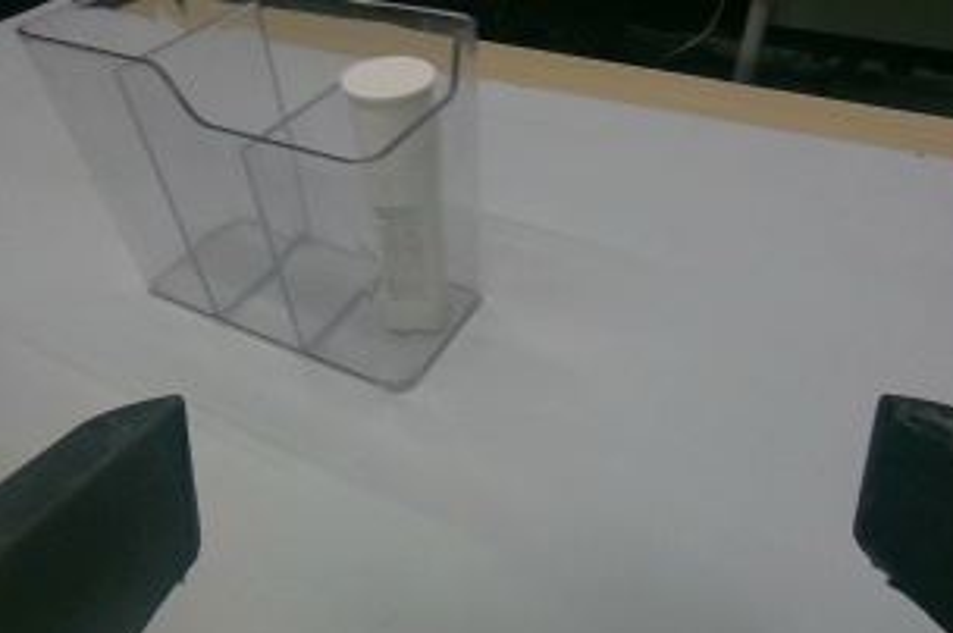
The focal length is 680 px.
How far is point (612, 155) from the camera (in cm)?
32.5
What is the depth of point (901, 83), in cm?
161.1
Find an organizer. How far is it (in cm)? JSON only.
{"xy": [148, 70], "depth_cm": 18.1}
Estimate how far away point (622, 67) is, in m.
0.440
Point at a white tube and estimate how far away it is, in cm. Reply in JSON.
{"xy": [384, 83], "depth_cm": 19.4}
